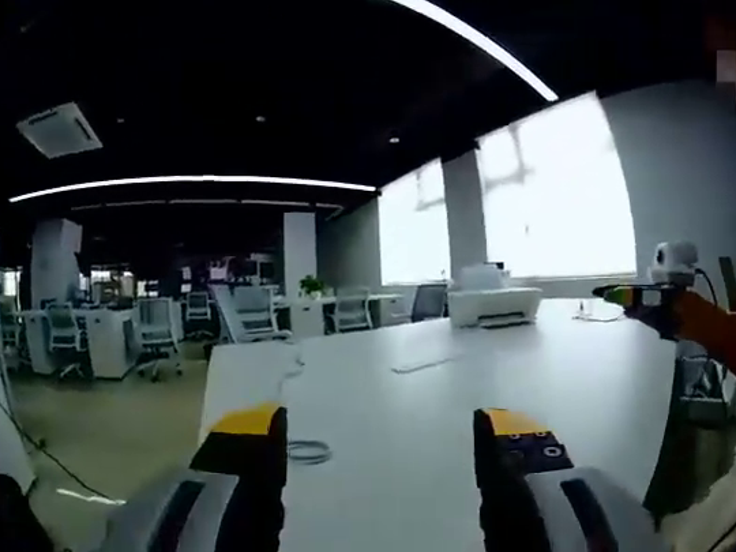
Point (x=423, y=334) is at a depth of 113.9 cm.
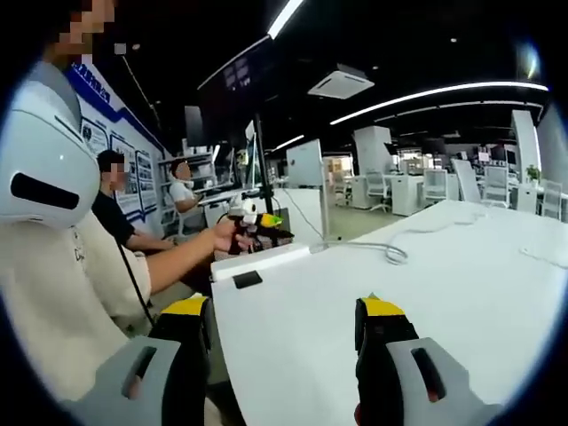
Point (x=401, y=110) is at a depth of 374.9 cm.
